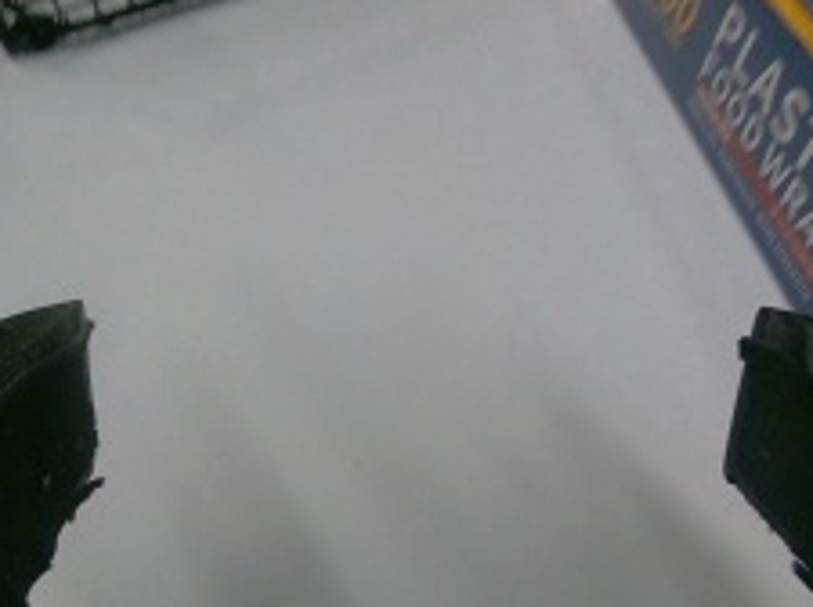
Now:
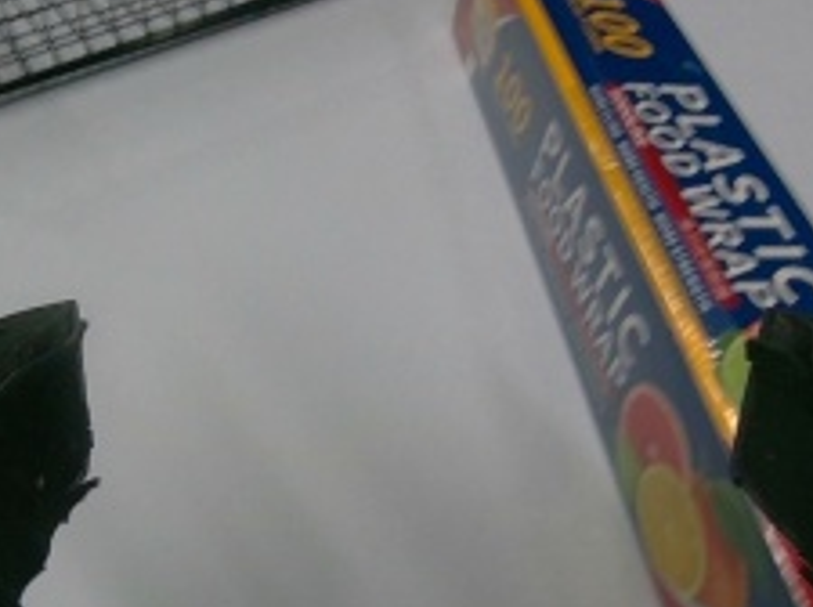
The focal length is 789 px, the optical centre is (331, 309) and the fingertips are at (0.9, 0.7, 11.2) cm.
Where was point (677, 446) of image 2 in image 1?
out of view
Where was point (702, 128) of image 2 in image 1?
out of view
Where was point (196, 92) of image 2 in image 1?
[336, 10]
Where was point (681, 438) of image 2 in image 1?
out of view
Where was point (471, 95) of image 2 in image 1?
[615, 11]
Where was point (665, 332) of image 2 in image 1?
out of view
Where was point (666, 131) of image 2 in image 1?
out of view
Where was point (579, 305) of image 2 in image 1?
[773, 191]
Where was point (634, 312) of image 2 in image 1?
out of view
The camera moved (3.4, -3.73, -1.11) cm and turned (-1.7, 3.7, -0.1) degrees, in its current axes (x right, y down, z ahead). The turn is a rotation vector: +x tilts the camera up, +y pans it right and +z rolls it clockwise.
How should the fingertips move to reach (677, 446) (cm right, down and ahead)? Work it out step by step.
Match in image 1: out of view, so can't triangulate
Depth by eye ~ 18.5 cm
Right of the camera = (x - centre x) * depth / focal length = (677 - 331) * 18.5 / 789 = 8.1 cm
Down from the camera = (y - centre y) * depth / focal length = (446 - 309) * 18.5 / 789 = 3.2 cm
Offset = (right, down, depth) - fingertips = (8.1, 3.2, 18.5) - (0.9, 0.7, 11.2) = (7.2, 2.5, 7.3) cm
Is that point where the fingertips would close? no
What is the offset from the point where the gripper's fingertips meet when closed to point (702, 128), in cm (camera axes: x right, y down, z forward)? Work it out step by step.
Match in image 1: out of view, so can't triangulate
Depth by eye ~ 22.9 cm
Right of the camera = (x - centre x) * depth / focal length = (702 - 331) * 22.9 / 789 = 10.8 cm
Down from the camera = (y - centre y) * depth / focal length = (128 - 309) * 22.9 / 789 = -5.3 cm
Offset = (right, down, depth) - fingertips = (10.8, -5.3, 22.9) - (0.9, 0.7, 11.2) = (9.9, -6.0, 11.7) cm
Is that point where the fingertips would close? no
